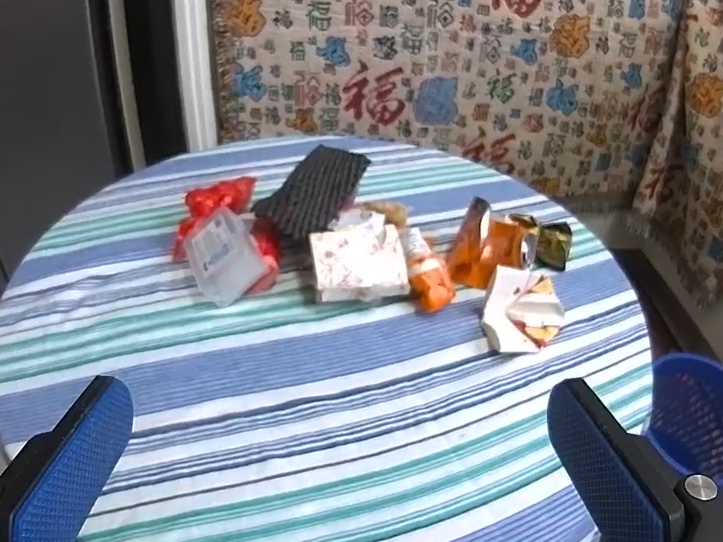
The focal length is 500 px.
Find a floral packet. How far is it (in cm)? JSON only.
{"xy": [350, 264], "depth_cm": 40.2}
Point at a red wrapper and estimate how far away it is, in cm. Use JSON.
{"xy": [220, 198], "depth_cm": 48.1}
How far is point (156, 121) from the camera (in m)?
0.804
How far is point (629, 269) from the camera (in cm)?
114.4
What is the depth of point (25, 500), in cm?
6.2
